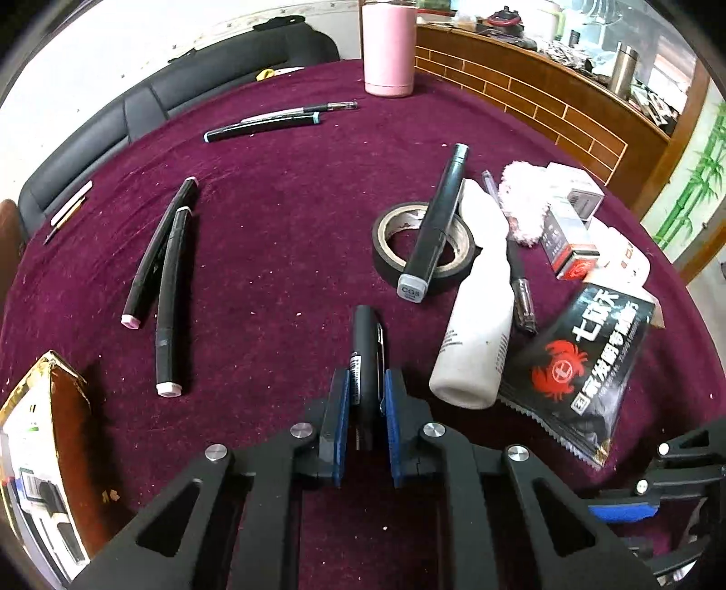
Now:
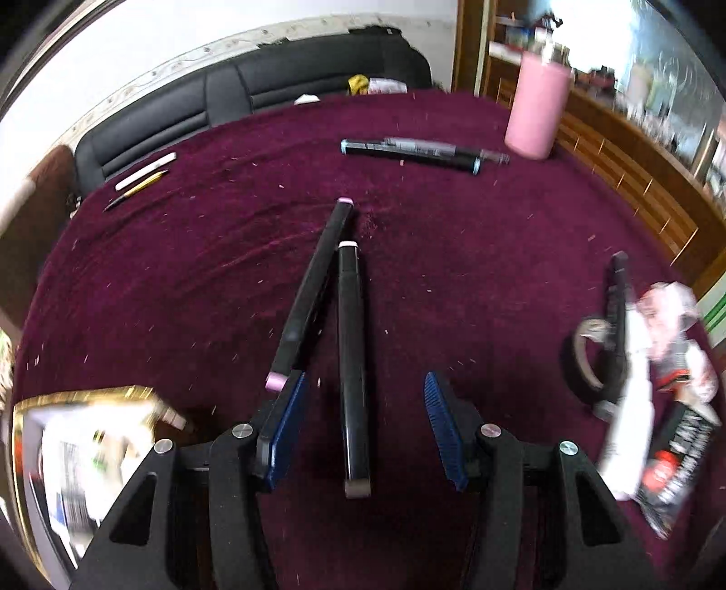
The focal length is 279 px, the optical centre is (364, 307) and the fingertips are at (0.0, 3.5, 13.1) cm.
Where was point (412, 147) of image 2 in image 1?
[260, 118]
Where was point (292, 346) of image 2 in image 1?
[136, 291]
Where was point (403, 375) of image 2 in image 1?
[210, 297]
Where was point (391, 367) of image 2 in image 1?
[202, 292]
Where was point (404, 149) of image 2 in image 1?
[252, 121]
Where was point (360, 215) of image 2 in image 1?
[204, 187]
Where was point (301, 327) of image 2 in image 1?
[142, 277]
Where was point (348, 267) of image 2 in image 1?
[177, 225]
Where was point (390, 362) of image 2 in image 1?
[202, 288]
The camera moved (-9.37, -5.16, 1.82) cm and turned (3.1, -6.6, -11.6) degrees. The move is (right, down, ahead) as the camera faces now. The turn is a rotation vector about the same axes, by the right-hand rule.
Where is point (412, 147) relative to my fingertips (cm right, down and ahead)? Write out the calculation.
Same point in image 1: (260, 118)
Lens distortion: too large to triangulate
Depth ≈ 25.6 cm
Right of the camera ≈ 5.1 cm
Down from the camera ≈ -16.8 cm
Offset = (right, down, depth) − fingertips = (5.1, -16.8, 25.6) − (0.0, 3.5, 13.1) = (5.1, -20.3, 12.5) cm
Between the fingers? no
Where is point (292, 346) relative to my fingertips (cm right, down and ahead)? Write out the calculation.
Same point in image 1: (136, 291)
Lens distortion: too large to triangulate
Depth ≈ 14.1 cm
Right of the camera = (x − centre x) × depth / focal length = (292 − 364) × 14.1 / 279 = -3.6 cm
Down from the camera = (y − centre y) × depth / focal length = (346 − 307) × 14.1 / 279 = 2.0 cm
Offset = (right, down, depth) − fingertips = (-3.6, 2.0, 14.1) − (0.0, 3.5, 13.1) = (-3.6, -1.5, 1.0) cm
Between the fingers? maybe
